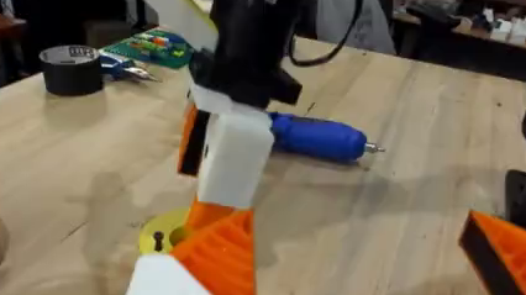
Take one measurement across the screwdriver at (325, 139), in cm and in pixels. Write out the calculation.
Real size ≈ 4.5 cm
Edges: (322, 158), (329, 121)
Size in pixels = √((329 − 322)² + (158 − 121)²) = 38 px
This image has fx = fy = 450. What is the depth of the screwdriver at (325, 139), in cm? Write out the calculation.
Depth = focal length × real size / size in pixels = 450 × 4.5 / 38 = 53.3 cm
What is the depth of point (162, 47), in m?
0.852
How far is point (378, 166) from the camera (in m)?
0.563
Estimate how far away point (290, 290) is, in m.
0.383
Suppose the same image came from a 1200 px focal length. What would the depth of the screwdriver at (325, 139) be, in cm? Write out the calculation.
Depth = focal length × real size / size in pixels = 1200 × 4.5 / 38 = 142.1 cm
